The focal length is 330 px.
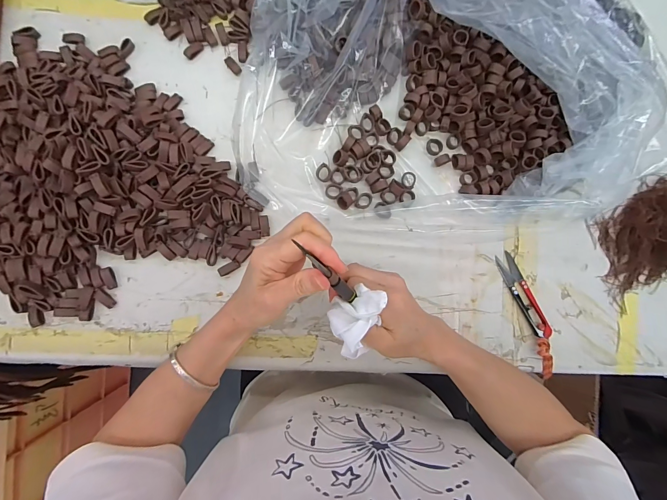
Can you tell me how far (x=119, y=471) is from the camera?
25.4 centimetres

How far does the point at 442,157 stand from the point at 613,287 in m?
0.261

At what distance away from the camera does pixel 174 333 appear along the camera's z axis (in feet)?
1.159

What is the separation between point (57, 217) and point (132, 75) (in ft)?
0.584

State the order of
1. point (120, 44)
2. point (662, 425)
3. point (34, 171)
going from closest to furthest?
1. point (34, 171)
2. point (120, 44)
3. point (662, 425)

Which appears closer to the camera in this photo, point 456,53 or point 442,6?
point 442,6

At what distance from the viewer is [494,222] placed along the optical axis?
38.7 cm

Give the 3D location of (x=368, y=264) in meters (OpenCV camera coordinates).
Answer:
(0.040, 0.017, 0.381)

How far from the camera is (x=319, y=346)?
0.364 meters

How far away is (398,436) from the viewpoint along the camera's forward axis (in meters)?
0.301

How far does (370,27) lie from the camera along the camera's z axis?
364mm

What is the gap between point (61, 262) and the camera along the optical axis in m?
0.335

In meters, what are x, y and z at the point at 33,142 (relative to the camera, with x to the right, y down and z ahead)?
(-0.309, -0.111, 0.339)

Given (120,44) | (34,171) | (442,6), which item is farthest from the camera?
(120,44)

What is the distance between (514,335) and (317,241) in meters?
0.284

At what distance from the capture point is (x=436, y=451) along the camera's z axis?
286 millimetres

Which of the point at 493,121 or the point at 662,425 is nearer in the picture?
the point at 493,121

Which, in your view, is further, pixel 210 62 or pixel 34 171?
pixel 210 62

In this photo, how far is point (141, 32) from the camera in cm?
37.8

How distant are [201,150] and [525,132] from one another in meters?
0.374

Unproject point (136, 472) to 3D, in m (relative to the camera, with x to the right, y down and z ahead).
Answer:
(-0.153, 0.172, 0.254)

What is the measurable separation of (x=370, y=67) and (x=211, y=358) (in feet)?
1.157

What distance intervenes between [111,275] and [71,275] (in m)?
0.038
